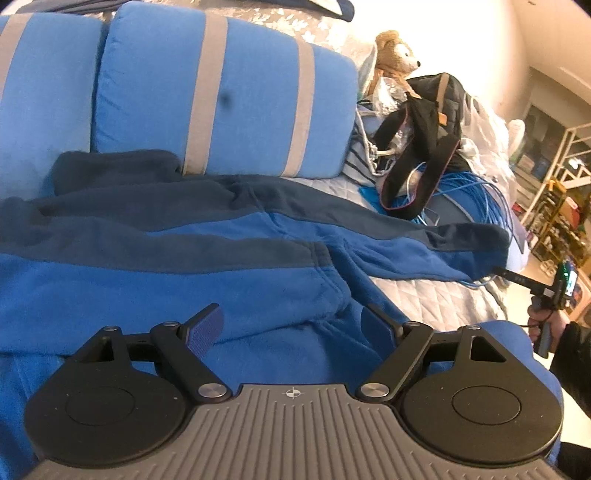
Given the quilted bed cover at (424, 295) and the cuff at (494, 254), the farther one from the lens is the cuff.
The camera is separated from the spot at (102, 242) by 0.24 m.
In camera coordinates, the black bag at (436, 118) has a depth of 0.69 m.
